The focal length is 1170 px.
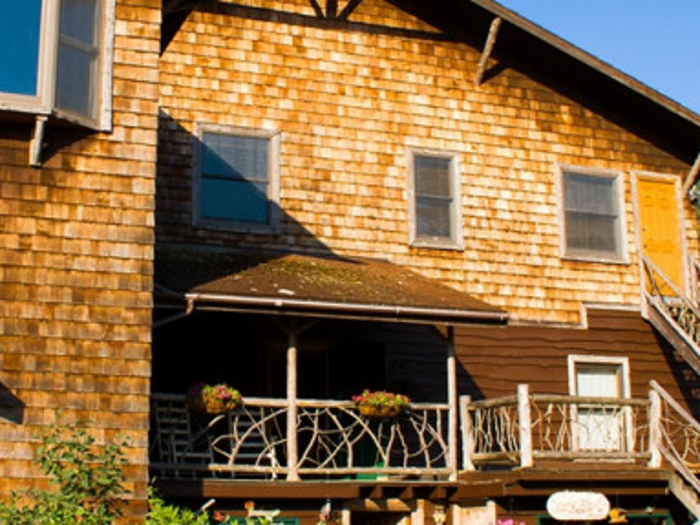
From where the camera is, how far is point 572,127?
19.3 m

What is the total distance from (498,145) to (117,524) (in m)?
9.45

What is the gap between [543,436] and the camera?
17.1m

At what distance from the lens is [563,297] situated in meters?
18.5

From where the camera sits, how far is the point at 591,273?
18.8 m

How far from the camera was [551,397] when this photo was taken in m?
14.4

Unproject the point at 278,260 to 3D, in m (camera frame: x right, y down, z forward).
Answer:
(-1.00, -0.03, 16.26)

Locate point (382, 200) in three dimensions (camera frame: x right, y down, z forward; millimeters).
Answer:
(479, -933, 17735)

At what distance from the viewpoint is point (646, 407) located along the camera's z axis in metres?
16.1

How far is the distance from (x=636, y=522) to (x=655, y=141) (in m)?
6.48

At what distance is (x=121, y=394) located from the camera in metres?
12.1

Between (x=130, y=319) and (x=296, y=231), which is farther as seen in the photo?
(x=296, y=231)

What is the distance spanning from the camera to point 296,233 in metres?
17.1

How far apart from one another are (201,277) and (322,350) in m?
3.44

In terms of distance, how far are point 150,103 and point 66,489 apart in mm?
4367

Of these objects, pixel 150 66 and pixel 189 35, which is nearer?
pixel 150 66

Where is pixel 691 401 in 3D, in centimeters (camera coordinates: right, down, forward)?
(528, 217, 1889)

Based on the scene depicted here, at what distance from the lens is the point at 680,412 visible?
14838 mm

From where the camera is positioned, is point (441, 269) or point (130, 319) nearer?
point (130, 319)

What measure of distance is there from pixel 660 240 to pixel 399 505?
279 inches

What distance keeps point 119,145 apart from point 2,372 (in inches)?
110
